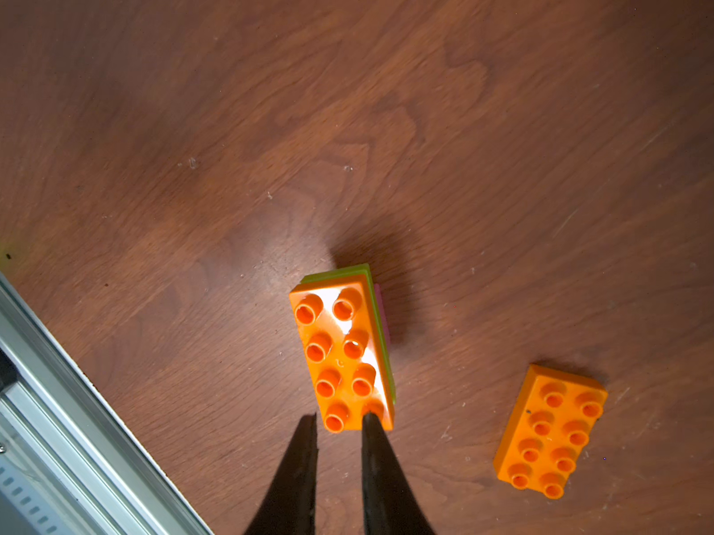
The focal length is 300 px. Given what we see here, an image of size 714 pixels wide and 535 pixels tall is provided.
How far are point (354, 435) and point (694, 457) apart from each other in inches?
6.93

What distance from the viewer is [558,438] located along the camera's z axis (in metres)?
0.159

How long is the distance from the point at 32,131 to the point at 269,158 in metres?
0.141

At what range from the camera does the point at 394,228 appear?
149 millimetres

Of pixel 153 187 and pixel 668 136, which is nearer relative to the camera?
pixel 668 136

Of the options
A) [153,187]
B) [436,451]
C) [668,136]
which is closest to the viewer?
[668,136]

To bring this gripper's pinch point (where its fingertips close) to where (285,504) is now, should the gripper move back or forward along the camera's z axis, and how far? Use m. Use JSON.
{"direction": "back", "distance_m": 0.033}

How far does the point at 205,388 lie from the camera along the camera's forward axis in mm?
193

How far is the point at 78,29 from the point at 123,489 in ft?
0.962

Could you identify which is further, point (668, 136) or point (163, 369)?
point (163, 369)

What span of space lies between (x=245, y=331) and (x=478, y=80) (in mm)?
168

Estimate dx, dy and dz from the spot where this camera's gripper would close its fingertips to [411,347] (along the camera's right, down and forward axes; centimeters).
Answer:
(3.3, -0.8, 7.0)

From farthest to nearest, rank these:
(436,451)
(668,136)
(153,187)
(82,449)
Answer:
(82,449) > (436,451) > (153,187) > (668,136)

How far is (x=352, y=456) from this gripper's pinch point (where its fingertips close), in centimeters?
11.5

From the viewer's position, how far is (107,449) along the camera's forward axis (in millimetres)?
228

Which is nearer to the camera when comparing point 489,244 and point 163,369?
point 489,244

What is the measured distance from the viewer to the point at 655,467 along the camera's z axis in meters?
0.169

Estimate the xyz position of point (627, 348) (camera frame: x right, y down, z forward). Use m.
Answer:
(0.130, 0.036, 0.153)

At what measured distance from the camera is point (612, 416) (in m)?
0.164

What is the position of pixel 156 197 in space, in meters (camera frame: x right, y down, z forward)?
(-0.111, -0.036, 0.160)

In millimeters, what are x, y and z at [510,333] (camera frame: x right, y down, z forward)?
(77, 31, 157)

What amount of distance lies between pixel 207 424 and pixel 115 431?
9.8 cm

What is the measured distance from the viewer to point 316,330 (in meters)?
0.124

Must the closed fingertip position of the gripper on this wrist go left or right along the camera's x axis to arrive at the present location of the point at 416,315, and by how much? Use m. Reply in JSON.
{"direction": "right", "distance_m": 0.035}

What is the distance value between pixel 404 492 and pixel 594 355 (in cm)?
14.0

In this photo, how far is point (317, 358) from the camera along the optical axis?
125mm

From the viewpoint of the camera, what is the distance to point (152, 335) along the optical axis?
0.614 ft
